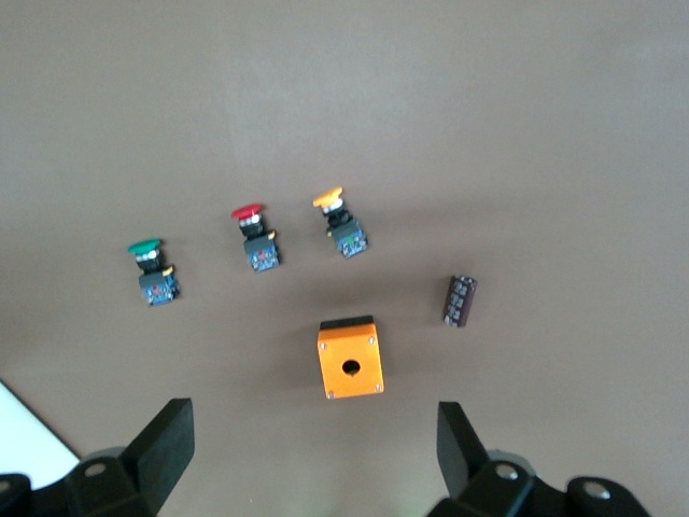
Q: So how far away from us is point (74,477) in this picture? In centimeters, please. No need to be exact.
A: That's 11 centimeters.
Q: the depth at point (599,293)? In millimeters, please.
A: Approximately 550 millimeters.
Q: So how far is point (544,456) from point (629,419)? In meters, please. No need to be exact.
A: Best guess: 0.13 meters.
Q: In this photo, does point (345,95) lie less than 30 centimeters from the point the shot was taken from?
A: Nope
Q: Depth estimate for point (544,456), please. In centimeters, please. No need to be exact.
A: About 62 centimeters from the camera.
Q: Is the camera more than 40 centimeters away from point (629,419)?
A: Yep
